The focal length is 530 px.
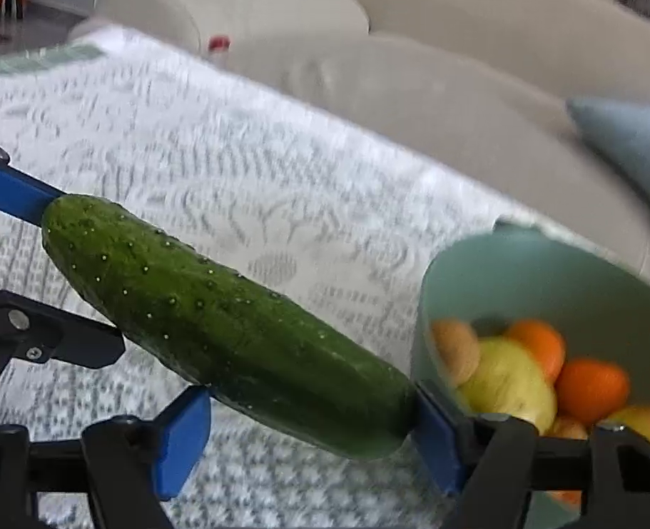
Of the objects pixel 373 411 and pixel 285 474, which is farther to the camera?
pixel 285 474

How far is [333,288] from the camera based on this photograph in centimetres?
34.6

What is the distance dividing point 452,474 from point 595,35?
1239 millimetres

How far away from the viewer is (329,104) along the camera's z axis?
0.66 m

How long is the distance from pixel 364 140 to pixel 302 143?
76mm

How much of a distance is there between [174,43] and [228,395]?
32.91 inches

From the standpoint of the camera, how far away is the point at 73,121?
0.46 metres

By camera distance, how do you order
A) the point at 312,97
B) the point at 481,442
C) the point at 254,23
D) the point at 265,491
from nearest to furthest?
the point at 481,442 < the point at 265,491 < the point at 312,97 < the point at 254,23

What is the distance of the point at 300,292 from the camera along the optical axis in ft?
1.09

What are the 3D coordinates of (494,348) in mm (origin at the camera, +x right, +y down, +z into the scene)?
(77, 38, 234)

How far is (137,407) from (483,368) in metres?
0.16

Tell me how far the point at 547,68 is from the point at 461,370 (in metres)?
1.09

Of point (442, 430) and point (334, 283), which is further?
point (334, 283)

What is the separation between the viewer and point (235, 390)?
13.2 centimetres

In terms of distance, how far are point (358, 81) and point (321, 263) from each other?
45.0 centimetres

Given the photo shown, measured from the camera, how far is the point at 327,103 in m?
0.66

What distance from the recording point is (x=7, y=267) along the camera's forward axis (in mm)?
287

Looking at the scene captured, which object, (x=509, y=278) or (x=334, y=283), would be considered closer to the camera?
(x=509, y=278)

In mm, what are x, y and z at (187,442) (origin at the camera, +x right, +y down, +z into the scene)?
(-30, 40, 112)

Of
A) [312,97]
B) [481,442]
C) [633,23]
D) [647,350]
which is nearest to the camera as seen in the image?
[481,442]

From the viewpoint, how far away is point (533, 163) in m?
0.64

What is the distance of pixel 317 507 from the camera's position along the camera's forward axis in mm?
217

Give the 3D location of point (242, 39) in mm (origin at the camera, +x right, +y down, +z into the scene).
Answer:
(-142, -393, 872)
